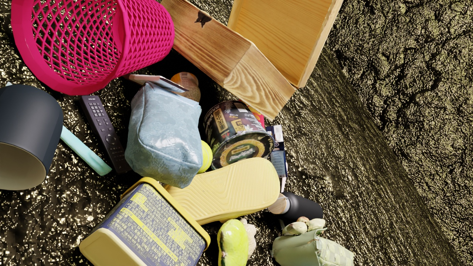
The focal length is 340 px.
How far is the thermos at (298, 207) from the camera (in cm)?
75.5
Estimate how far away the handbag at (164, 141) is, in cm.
54.7
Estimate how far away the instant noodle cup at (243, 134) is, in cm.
70.8
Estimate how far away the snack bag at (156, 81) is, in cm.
60.4
